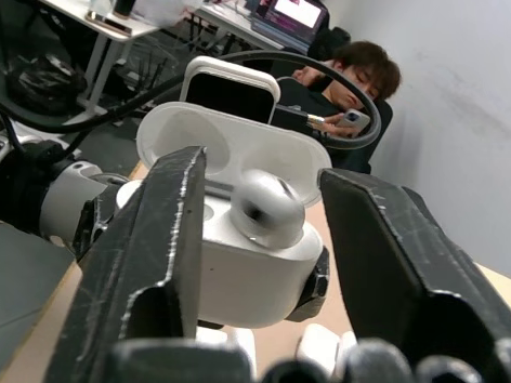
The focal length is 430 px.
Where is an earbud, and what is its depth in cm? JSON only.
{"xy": [265, 207], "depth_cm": 13.0}
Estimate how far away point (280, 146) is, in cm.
16.7
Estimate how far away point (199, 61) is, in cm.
18.6
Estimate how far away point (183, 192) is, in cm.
7.3
